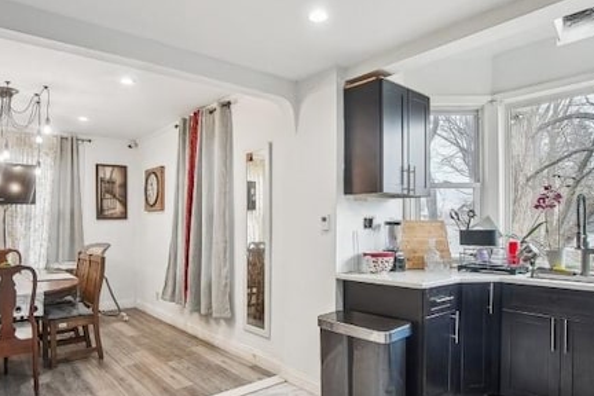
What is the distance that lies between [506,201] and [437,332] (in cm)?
151

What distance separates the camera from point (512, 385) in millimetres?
2839

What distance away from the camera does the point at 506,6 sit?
2399 millimetres

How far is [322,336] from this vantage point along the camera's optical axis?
2.79 m

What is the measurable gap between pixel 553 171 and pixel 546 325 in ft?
4.47

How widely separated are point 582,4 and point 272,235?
259cm

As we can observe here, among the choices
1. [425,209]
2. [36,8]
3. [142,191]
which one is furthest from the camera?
[142,191]

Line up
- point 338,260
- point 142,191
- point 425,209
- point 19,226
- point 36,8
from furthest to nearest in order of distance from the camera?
point 142,191, point 19,226, point 425,209, point 338,260, point 36,8

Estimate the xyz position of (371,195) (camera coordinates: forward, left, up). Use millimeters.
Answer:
(3144, -545, 9)

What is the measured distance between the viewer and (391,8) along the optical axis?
2409 millimetres

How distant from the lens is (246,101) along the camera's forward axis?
13.2 feet

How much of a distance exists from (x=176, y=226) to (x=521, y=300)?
3524 millimetres

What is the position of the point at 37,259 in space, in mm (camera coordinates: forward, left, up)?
(5245, 3379, -798)

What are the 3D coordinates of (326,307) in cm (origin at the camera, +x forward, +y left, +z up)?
(313, -22, -83)

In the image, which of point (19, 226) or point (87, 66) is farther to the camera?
point (19, 226)

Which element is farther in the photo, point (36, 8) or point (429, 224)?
point (429, 224)

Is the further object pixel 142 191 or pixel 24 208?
pixel 142 191

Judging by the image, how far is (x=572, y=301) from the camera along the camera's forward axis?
261 centimetres

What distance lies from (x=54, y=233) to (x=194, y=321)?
7.72ft

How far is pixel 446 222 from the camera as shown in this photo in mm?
3714

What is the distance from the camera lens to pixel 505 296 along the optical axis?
291 cm

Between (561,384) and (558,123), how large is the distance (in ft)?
6.54

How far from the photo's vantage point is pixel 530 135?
3619 millimetres
